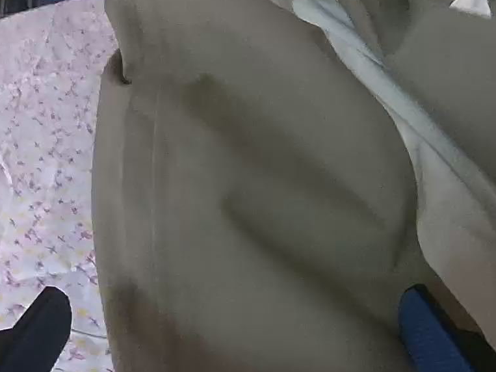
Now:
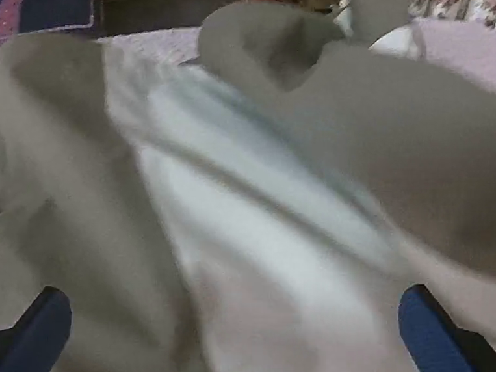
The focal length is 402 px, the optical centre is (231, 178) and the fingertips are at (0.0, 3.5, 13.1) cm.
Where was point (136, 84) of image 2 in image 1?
out of view
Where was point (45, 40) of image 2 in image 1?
out of view
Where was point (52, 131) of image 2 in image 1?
out of view
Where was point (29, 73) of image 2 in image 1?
out of view
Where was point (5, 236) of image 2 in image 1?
[163, 95]
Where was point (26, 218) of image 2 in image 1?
[183, 85]
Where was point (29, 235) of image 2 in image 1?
[194, 98]
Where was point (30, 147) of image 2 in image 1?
[177, 17]
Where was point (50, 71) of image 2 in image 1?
out of view
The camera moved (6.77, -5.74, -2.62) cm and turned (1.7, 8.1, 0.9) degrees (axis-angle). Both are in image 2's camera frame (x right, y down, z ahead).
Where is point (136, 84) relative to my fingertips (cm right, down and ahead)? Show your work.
Match in image 1: out of view, so can't triangulate
Depth by eye ≈ 27.6 cm
Right of the camera ≈ -6.8 cm
Down from the camera ≈ -6.7 cm
From the fingertips = (right, down, depth) - fingertips = (-6.8, -6.7, 27.6) - (0.0, 3.5, 13.1) = (-6.8, -10.2, 14.5) cm
Between the fingers? no
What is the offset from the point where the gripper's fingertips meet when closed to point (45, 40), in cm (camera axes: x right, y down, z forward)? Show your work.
Match in image 1: out of view, so can't triangulate
Depth by eye ≈ 24.0 cm
Right of the camera ≈ -12.6 cm
Down from the camera ≈ -9.3 cm
From the fingertips = (right, down, depth) - fingertips = (-12.6, -9.3, 24.0) - (0.0, 3.5, 13.1) = (-12.6, -12.8, 10.9) cm
Between the fingers? no
